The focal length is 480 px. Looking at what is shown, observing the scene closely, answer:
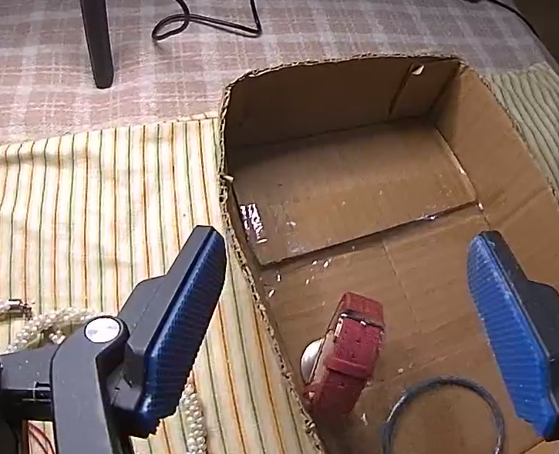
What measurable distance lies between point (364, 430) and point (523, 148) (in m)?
0.187

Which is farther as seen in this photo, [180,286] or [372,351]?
[372,351]

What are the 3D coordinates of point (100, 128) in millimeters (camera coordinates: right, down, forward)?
(-120, -60, 296)

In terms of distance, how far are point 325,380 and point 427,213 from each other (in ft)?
0.465

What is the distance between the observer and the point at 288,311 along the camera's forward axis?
26.0cm

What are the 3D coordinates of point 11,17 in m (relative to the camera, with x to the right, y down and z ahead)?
(-0.233, -0.158, 0.328)

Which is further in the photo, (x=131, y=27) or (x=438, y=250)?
(x=131, y=27)

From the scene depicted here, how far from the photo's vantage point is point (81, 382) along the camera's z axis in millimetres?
74

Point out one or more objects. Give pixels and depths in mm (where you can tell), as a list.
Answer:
- red-strap watch [346, 362]: 196 mm
- metal bangle [444, 435]
- thick pearl necklace [34, 320]
- open cardboard box [527, 162]: 257 mm

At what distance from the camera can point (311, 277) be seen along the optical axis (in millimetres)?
268

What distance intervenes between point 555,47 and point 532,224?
0.989 meters

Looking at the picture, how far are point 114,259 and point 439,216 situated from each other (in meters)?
0.201

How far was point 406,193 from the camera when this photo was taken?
0.977ft

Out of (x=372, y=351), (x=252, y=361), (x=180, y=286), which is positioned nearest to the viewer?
(x=180, y=286)

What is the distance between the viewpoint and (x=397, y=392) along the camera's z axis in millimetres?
244

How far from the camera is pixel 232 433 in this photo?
0.229m

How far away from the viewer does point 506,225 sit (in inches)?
11.18

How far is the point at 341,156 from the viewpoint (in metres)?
0.304
